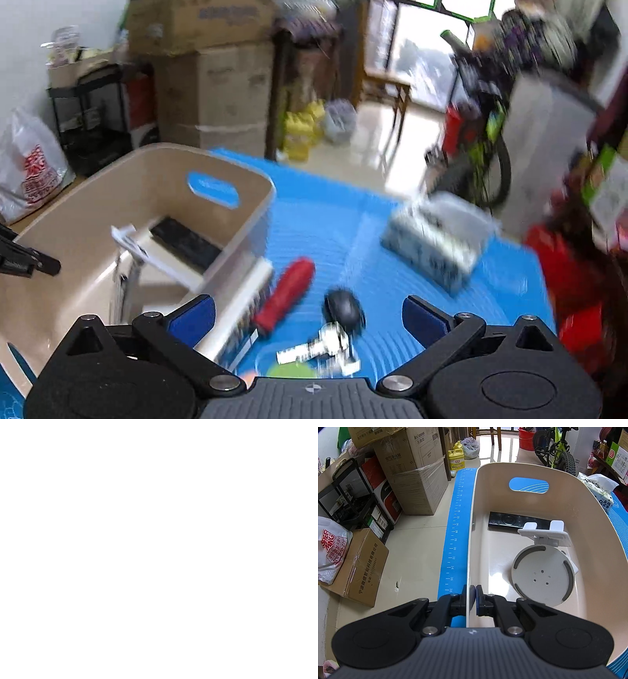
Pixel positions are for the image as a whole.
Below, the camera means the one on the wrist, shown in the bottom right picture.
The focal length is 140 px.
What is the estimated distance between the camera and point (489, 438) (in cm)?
185.2

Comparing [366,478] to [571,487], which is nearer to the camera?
[571,487]

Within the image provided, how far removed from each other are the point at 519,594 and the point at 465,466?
1.368m

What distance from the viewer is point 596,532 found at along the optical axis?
17.3 cm

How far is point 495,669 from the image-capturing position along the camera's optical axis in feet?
0.125

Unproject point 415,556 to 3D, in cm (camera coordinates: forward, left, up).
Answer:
(81.3, 34.4, -1.3)

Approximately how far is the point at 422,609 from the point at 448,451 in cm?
138.2

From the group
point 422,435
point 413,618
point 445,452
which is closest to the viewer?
point 413,618

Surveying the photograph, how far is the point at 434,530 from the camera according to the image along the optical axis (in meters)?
0.902

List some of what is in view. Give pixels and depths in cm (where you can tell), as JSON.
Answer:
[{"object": "bin", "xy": [473, 535]}, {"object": "remote", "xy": [517, 521], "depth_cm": 27.5}, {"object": "stand", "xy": [543, 563], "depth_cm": 18.8}]

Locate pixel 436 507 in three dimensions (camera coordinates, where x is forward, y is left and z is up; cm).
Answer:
(99.7, 27.0, 34.4)

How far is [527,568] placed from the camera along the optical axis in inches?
7.83

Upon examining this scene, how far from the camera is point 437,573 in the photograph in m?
0.752

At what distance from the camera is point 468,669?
0.125 ft

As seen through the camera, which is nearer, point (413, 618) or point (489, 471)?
point (413, 618)

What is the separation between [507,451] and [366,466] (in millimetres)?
1701

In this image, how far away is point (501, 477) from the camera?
0.233m

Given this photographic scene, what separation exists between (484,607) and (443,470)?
114.8 cm
